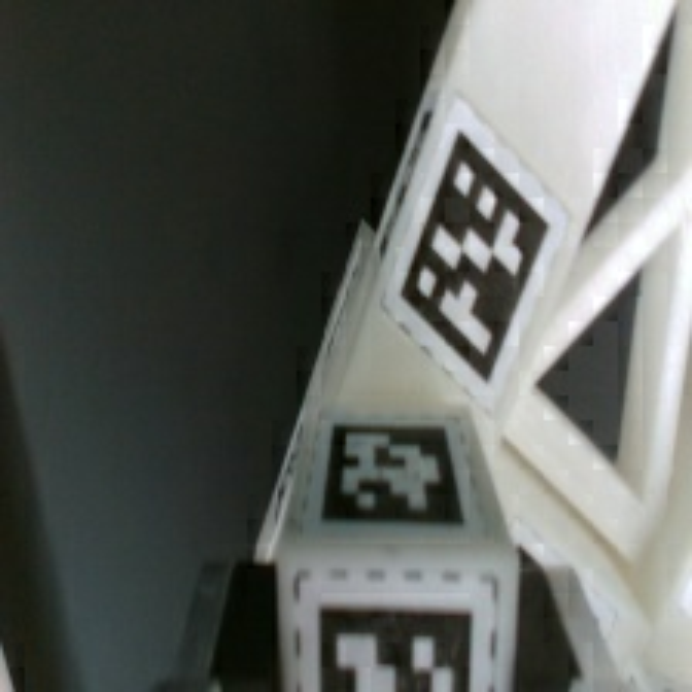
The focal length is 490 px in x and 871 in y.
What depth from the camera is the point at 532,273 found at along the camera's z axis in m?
0.094

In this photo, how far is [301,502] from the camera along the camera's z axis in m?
0.070

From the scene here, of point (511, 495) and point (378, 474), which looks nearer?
point (378, 474)

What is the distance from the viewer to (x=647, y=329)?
111 millimetres

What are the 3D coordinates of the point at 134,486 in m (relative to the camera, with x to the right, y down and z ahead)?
(-0.094, 0.036, 0.212)

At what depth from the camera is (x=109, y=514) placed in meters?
0.214

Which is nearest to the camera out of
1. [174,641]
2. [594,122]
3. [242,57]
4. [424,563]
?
[424,563]

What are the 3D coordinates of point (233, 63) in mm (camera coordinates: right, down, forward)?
(-45, -59, 186)

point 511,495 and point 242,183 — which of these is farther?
point 242,183

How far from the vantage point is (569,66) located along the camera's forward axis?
0.291 feet

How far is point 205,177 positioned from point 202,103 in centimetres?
1.6

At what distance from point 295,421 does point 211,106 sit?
0.078 m

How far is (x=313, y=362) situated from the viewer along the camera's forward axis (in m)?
0.203

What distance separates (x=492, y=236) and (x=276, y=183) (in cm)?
11.7

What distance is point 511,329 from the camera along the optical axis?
95 millimetres

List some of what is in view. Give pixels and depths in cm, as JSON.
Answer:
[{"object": "chair", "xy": [474, 248], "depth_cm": 9.4}]

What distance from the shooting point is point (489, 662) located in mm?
65
